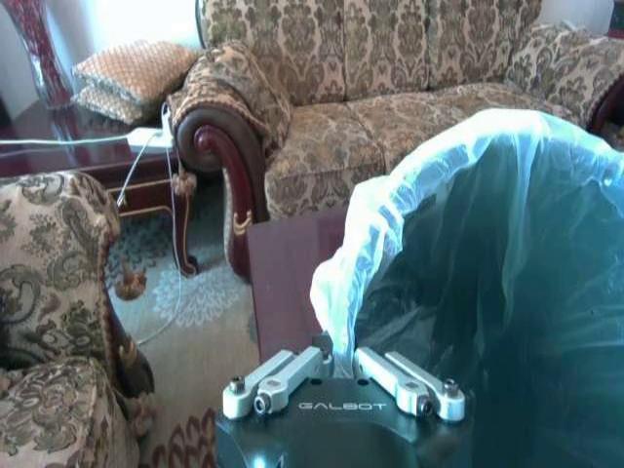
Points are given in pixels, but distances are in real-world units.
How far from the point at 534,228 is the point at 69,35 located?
2.239m

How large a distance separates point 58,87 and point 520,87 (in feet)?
8.324

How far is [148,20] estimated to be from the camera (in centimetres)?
174.9

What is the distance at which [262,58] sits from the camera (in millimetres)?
1628

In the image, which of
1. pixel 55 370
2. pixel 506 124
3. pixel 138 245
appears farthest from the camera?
pixel 138 245

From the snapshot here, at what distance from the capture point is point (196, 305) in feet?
4.599

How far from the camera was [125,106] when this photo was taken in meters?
1.398

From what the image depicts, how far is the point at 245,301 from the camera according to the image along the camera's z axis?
1.401 m

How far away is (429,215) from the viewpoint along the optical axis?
0.218 metres

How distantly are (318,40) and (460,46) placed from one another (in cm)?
84.8

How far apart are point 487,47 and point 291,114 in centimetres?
125.7

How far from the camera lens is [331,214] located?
0.931 meters

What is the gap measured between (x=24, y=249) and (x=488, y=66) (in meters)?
2.223

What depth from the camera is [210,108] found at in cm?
115.0

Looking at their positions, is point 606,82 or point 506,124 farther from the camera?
point 606,82

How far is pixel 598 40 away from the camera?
1579 mm

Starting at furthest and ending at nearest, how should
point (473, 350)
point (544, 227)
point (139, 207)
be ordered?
point (139, 207)
point (473, 350)
point (544, 227)

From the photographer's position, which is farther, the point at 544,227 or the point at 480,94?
the point at 480,94

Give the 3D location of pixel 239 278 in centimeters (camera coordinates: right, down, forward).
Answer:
(-36.3, 15.5, 150.2)

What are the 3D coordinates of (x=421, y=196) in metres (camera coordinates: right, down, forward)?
(0.063, -0.017, 0.189)

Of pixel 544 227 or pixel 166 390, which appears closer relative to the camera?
pixel 544 227

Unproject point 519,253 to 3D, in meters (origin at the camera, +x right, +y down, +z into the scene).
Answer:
(0.152, 0.010, 0.234)

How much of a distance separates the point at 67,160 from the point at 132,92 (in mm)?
326
